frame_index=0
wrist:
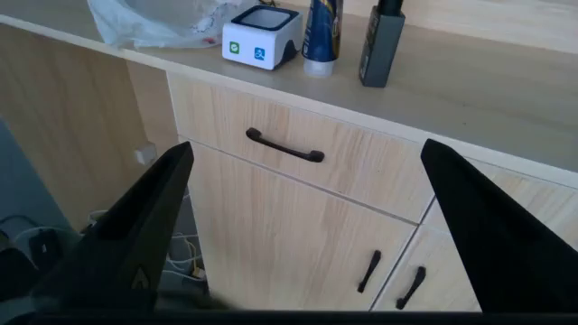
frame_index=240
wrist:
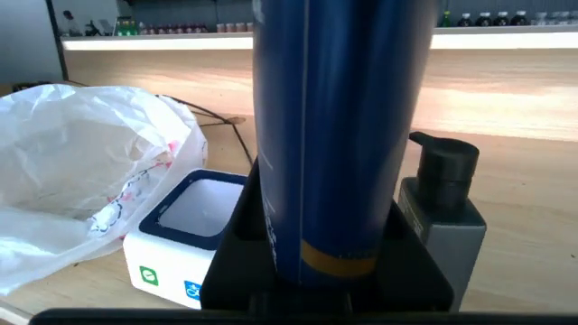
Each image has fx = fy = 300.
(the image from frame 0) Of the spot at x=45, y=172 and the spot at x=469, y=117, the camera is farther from the spot at x=45, y=172.
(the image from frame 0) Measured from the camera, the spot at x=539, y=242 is 7 cm away.
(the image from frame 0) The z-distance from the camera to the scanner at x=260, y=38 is 44 cm.
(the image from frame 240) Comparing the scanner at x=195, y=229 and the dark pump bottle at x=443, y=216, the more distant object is the scanner.
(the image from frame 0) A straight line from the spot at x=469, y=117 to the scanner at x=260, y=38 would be 31 cm long.
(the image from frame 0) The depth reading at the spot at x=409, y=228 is 44 cm.
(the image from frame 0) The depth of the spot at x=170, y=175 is 10 cm.
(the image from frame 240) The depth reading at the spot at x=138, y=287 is 26 cm.
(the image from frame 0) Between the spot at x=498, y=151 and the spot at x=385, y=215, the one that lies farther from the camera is the spot at x=385, y=215.
